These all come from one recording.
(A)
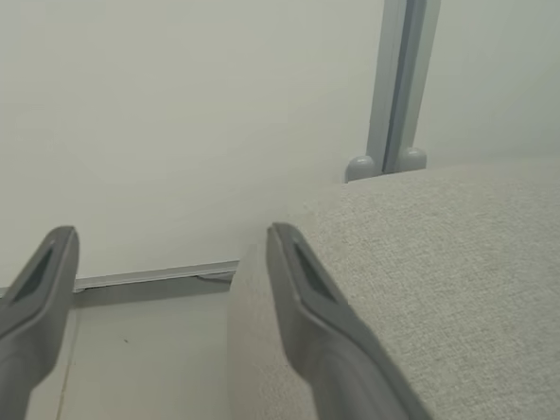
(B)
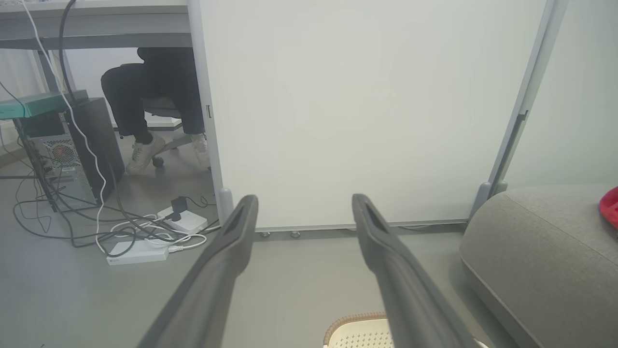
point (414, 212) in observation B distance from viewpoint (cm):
90.7
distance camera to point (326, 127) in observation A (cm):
67.7
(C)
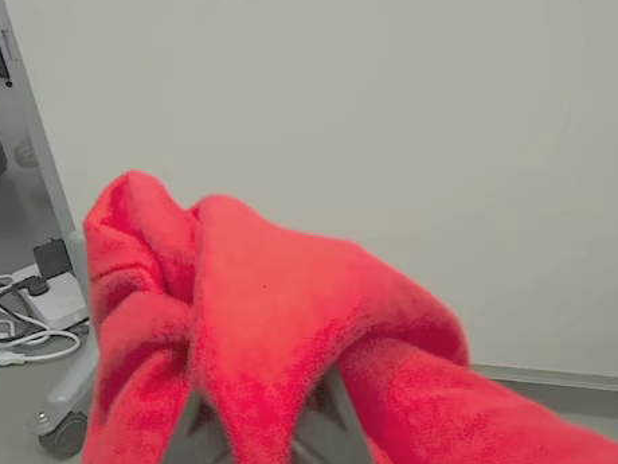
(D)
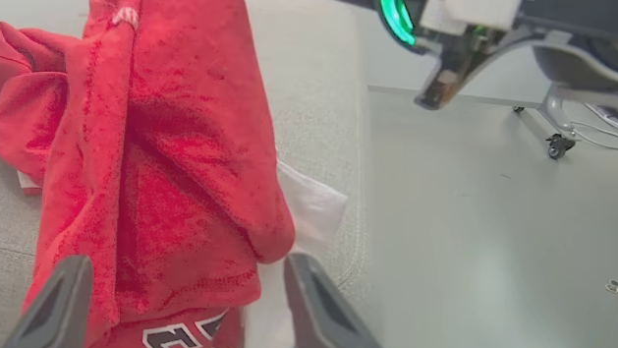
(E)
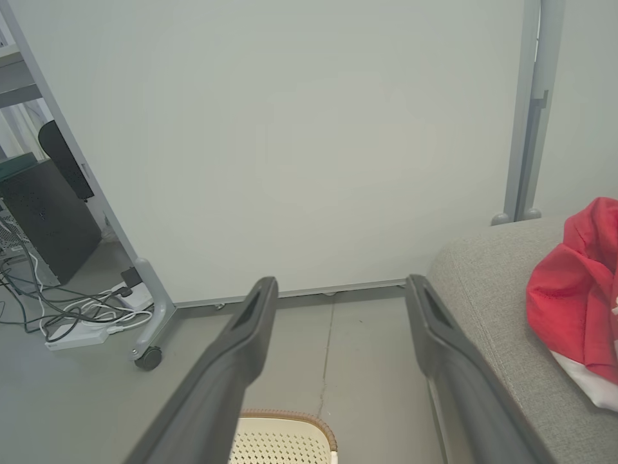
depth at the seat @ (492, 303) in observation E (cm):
33.7
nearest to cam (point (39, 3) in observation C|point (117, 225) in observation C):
point (117, 225) in observation C
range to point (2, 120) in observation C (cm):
205.2
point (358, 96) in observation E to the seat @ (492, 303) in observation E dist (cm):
49.2
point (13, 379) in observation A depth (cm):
6.8
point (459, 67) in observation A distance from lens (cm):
68.5
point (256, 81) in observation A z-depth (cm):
61.1
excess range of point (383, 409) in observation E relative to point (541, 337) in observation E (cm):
34.9
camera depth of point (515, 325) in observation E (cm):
29.8
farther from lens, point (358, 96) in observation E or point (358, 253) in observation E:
point (358, 253) in observation E
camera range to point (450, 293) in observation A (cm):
28.1
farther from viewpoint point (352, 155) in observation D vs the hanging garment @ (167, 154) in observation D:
point (352, 155) in observation D
